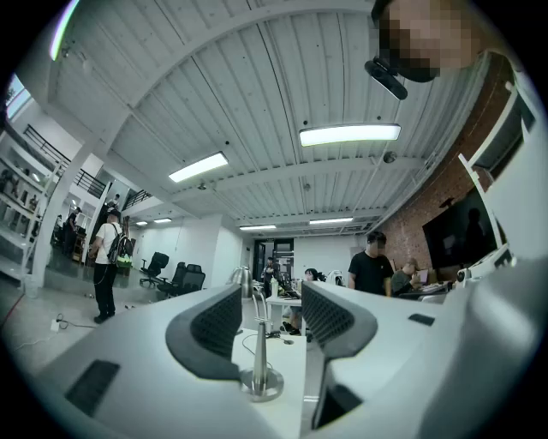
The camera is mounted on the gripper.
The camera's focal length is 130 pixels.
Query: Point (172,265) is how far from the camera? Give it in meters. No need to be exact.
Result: 3.5 m
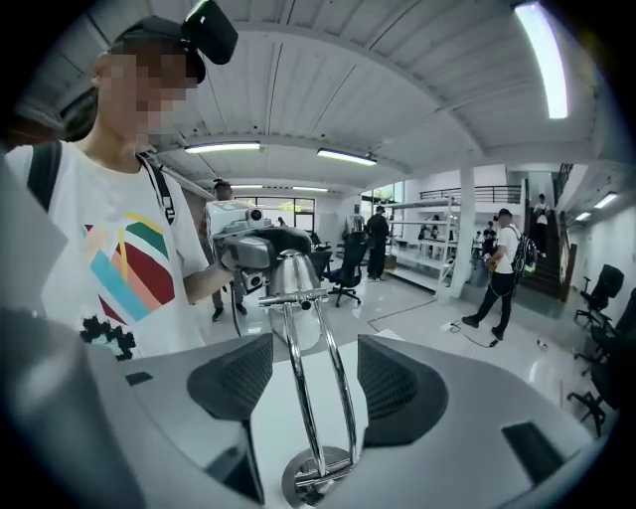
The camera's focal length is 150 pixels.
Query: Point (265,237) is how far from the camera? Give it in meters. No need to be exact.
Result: 0.2 m
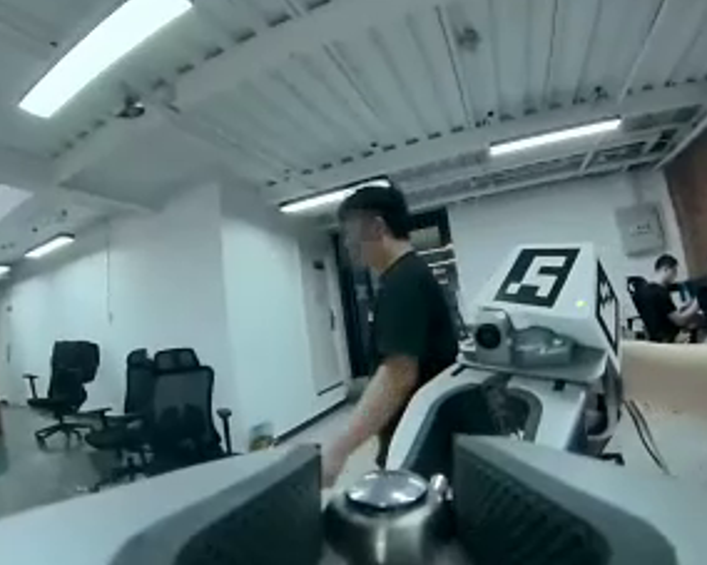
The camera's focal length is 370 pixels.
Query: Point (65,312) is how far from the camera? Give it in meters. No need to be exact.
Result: 4.2 m
